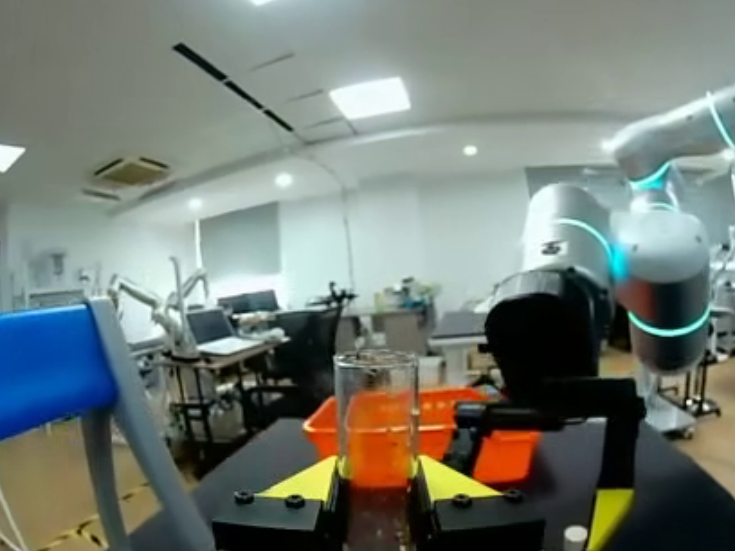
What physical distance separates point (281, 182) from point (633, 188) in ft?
15.503

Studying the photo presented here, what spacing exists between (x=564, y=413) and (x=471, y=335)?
1552 mm

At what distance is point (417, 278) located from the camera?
5202 mm

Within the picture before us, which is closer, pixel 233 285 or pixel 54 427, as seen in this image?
pixel 54 427

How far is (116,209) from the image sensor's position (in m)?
4.395

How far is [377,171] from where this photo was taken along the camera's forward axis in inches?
194.81

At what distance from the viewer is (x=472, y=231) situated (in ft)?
16.604

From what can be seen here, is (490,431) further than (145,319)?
No

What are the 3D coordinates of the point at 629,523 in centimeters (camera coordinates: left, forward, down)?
(-26.4, 25.4, 23.9)

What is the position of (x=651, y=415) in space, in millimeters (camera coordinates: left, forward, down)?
(-1747, 1758, 805)

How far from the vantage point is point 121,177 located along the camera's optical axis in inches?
141.70

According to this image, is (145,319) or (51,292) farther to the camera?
(145,319)

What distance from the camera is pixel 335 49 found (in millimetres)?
2292

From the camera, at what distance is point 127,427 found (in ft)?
0.664

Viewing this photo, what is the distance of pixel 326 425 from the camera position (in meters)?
0.508

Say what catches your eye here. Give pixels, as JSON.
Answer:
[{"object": "test tube", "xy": [379, 406]}]

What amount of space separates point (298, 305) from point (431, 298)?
7.438 ft

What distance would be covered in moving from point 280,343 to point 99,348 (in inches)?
86.47
